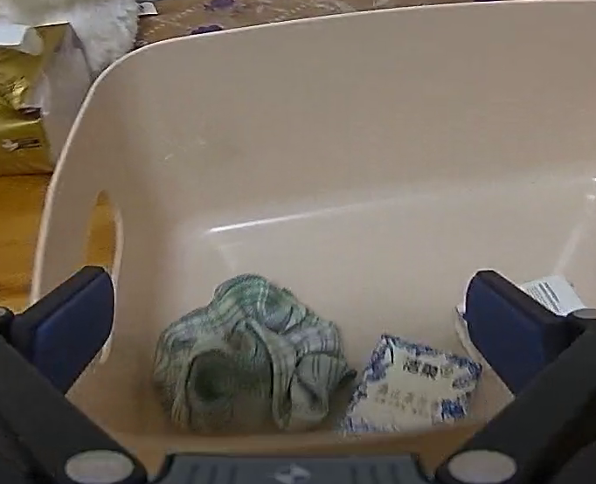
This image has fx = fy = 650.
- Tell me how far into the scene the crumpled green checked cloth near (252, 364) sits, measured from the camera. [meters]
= 0.261
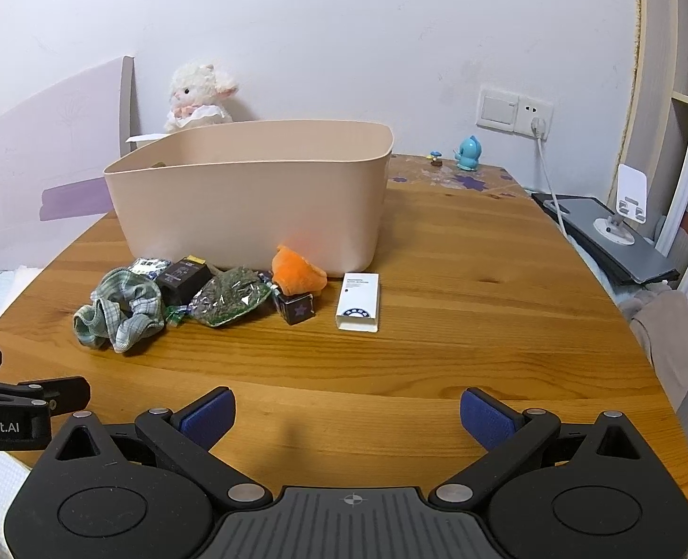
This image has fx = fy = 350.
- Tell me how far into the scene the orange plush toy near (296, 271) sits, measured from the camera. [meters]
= 0.270
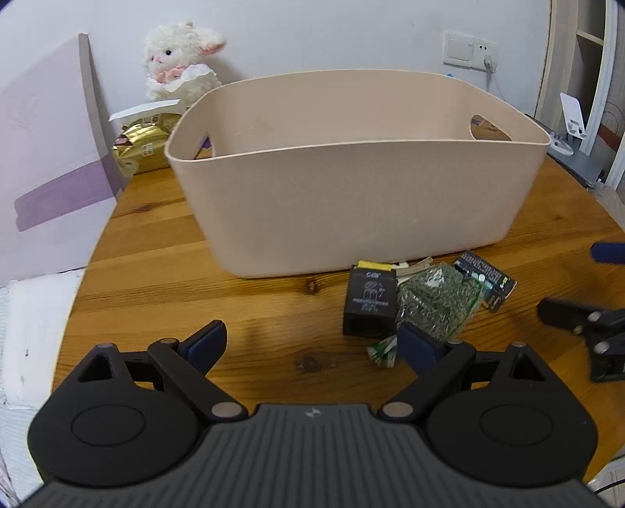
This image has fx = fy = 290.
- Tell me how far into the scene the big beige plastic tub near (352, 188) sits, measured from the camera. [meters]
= 0.165
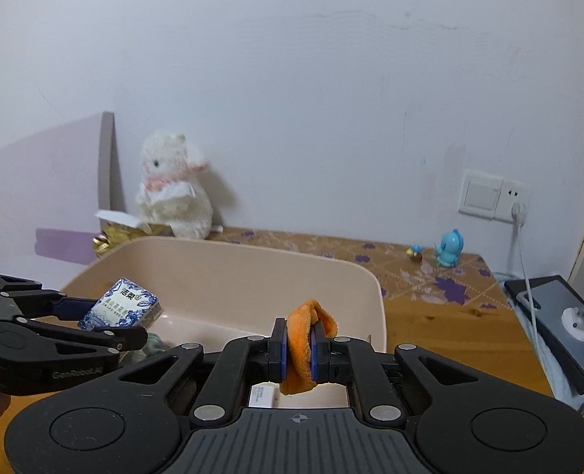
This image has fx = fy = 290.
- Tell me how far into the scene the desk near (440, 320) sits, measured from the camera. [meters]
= 0.386
